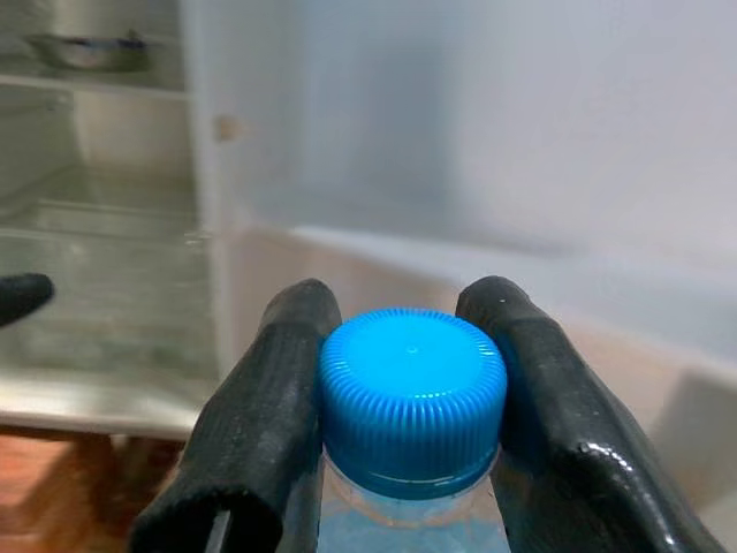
How far away does the blue cap at pixel (412, 386) sit from the point where this was shot? (Unit: meters) Format: JSON
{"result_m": 0.07}
How far is point (245, 235) away from the blue cap at pixel (412, 386)? (Unit: meters) Format: JSON
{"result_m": 0.26}
Is point (240, 153) less than 0.63 metres from the camera? Format: JSON
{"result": true}
How far apart, point to point, are point (509, 325) and point (230, 327)? (Unit: meters) Format: JSON
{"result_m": 0.29}
Find the depth of point (509, 325). (Unit: meters) Format: JSON
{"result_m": 0.08}
Can you tell me whether point (489, 244) or point (245, 235) is closer to the camera? Format: JSON
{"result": "point (489, 244)"}
depth from camera for point (506, 54)
(Unit: meters) Format: JSON
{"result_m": 0.24}
